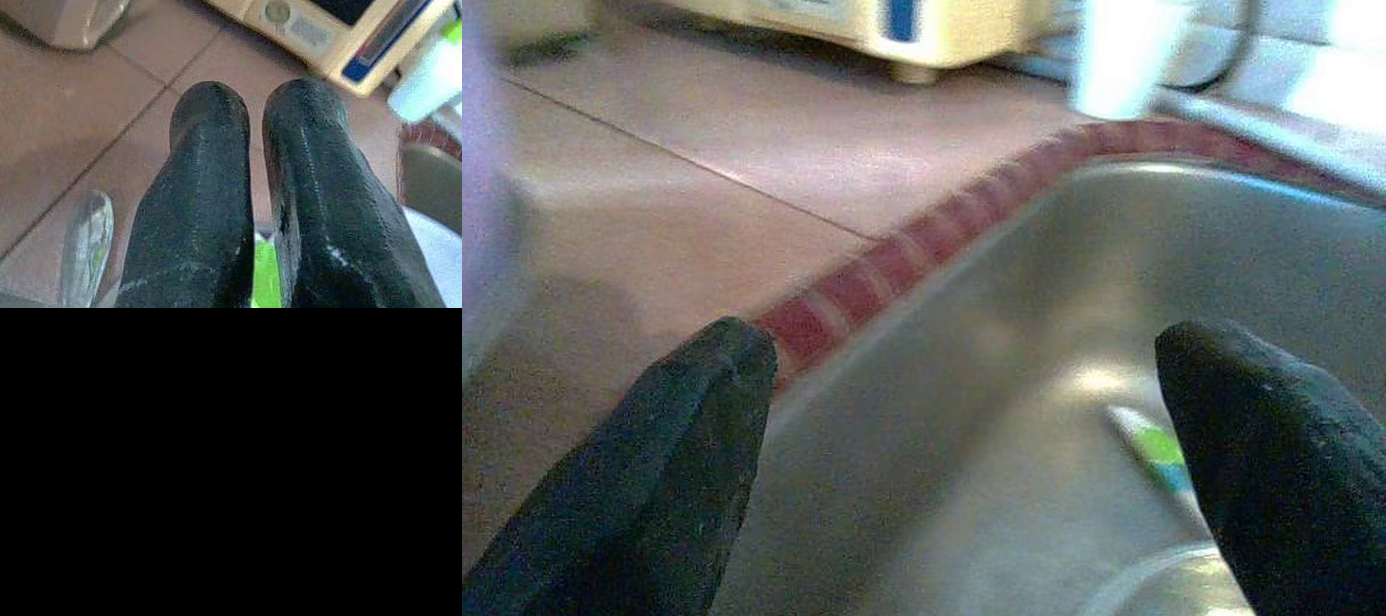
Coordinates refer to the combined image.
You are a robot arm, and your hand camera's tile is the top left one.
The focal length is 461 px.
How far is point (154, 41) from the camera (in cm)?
32.2
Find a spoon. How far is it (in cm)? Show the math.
Position in the image: (85, 238)
Edge pixels: (64, 246), (107, 255)
Size in pixels = √((107 − 64)² + (255 − 246)²) = 44 px
Real size ≈ 1.8 cm
Distance = focal length × real size ÷ size in pixels = 461 × 1.8 ÷ 44 = 18.9 cm
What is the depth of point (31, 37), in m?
0.267
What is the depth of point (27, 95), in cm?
23.7
